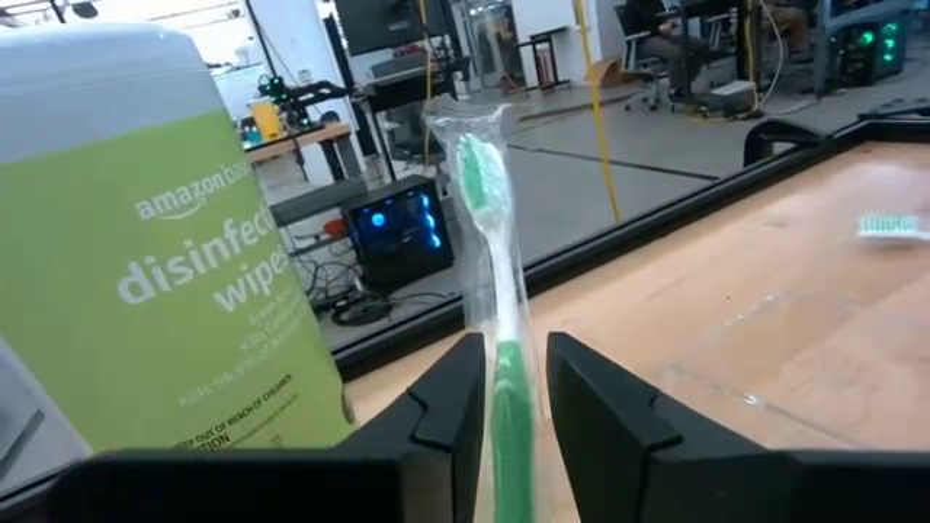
tool-frame move to the toothbrush seen at (509,372)	left by 0.0 in, down by 0.2 in, back by 0.1 in
